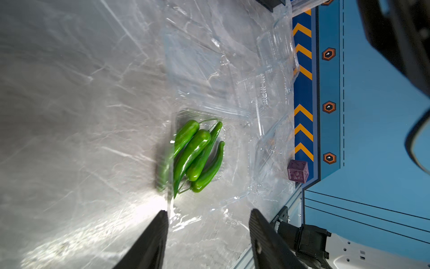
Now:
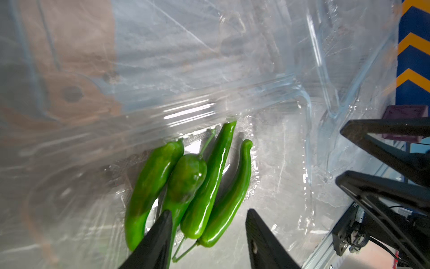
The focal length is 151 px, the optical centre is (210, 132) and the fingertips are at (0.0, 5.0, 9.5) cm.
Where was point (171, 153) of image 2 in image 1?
[195, 126]
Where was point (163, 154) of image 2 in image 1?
[193, 125]
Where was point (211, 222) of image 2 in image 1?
[201, 176]
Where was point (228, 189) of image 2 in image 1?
[209, 165]
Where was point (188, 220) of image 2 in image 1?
[191, 169]
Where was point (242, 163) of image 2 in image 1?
[219, 152]
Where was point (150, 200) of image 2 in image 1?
[181, 145]
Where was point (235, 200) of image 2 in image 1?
[212, 172]
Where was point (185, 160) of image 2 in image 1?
[201, 132]
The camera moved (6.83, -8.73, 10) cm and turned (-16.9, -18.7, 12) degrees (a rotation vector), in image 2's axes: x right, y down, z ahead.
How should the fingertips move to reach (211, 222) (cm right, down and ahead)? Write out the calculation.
Same point in image 1: (201, 176)
Lens distortion: small
With the camera's turn undone = (201, 176) rotated by (16.9, 18.7, -12) degrees = (255, 127)
Shift in y = 127 − 222 = -95 px
Pixels from centre = 127 − 132 = -5 px
Depth = (focal length × move down − pixels from centre × move ahead) ÷ shift = (151 × (-8.73) − (-5) × 10) ÷ (-95) = (-1318.23 − (-50)) ÷ (-95) = -1268.23 ÷ (-95) = 13.3 cm
Right of the camera ≈ 0.1 cm
Down from the camera ≈ 7.4 cm
Offset = (right, down, depth) − fingertips = (0.1, 7.4, 13.3) − (0.0, 5.0, 9.5) = (0.1, 2.4, 3.8) cm
Between the fingers? no
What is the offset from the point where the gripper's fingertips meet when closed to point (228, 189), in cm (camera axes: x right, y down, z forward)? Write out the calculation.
Same point in image 1: (209, 165)
Lens distortion: small
With the camera's turn undone = (209, 165) rotated by (16.9, 18.7, -12) degrees = (262, 115)
Shift in y = 115 − 189 = -74 px
Pixels from centre = 115 − 132 = -17 px
Depth = (focal length × move down − pixels from centre × move ahead) ÷ shift = (151 × (-8.73) − (-17) × 10) ÷ (-74) = (-1318.23 − (-170)) ÷ (-74) = -1148.23 ÷ (-74) = 15.5 cm
Right of the camera ≈ 1.8 cm
Down from the camera ≈ 5.5 cm
Offset = (right, down, depth) − fingertips = (1.8, 5.5, 15.5) − (0.0, 5.0, 9.5) = (1.8, 0.5, 6.0) cm
Between the fingers? no
